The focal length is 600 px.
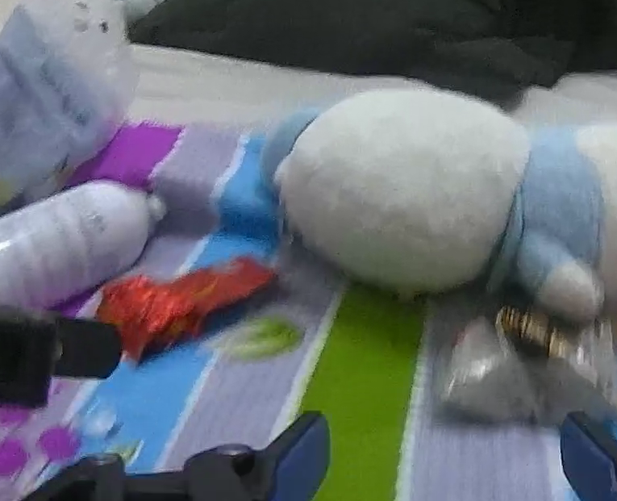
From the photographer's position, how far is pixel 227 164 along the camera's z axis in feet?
1.32

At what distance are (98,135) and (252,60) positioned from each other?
0.28 metres

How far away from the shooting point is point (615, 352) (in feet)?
0.79

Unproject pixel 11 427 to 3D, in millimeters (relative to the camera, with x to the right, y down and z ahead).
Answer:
(-136, 74, 236)

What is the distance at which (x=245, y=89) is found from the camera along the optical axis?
0.54m

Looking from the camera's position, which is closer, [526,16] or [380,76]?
[380,76]

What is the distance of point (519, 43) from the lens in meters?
0.65

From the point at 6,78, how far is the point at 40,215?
78mm

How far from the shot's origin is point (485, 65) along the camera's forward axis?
561mm

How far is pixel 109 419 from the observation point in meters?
0.24

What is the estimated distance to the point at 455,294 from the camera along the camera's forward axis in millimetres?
315

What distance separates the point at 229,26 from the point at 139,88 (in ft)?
0.50

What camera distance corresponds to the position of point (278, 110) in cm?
47.0

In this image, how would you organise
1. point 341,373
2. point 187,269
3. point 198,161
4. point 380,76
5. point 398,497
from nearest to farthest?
1. point 398,497
2. point 341,373
3. point 187,269
4. point 198,161
5. point 380,76

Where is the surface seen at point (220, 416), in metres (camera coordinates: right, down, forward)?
(-0.039, 0.069, 0.245)

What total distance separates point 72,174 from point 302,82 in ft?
0.89

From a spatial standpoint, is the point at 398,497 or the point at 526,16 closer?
the point at 398,497

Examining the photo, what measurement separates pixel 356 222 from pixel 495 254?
0.227 ft

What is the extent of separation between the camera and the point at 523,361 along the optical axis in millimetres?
240

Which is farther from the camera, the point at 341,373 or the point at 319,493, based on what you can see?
the point at 341,373

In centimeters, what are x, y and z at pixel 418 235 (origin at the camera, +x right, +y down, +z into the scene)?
(5.1, -0.7, 27.6)

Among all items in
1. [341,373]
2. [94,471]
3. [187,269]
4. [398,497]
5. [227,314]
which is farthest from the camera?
[187,269]

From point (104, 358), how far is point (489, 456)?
0.487 feet
